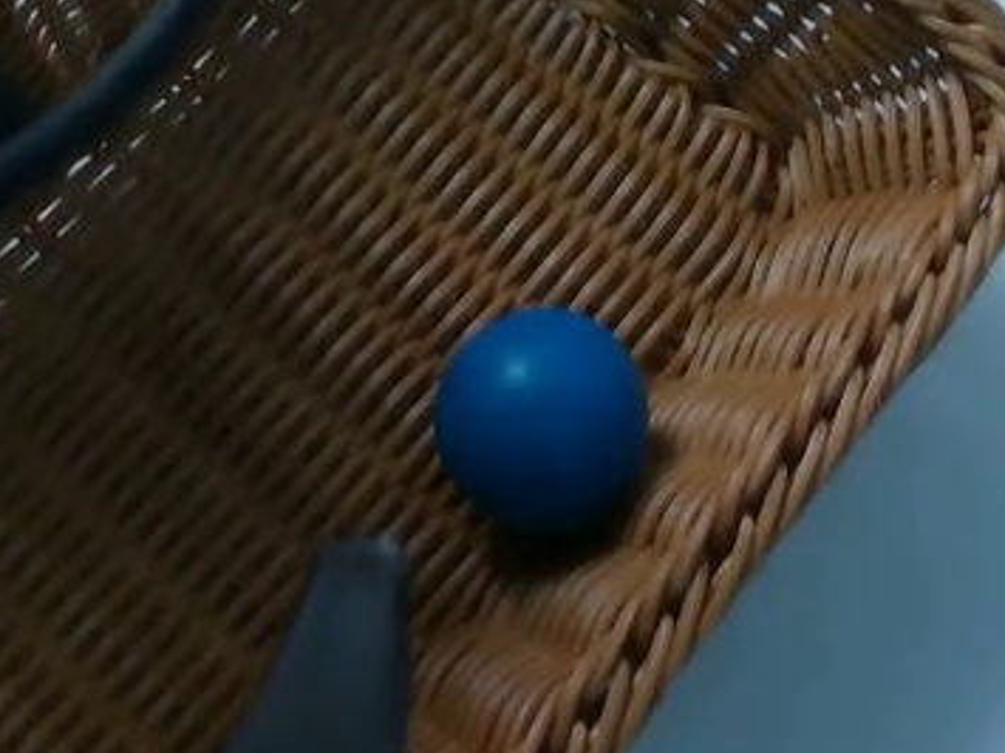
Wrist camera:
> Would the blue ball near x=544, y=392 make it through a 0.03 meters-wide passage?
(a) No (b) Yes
(a)
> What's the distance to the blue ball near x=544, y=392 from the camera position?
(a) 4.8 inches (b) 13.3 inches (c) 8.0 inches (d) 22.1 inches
(b)
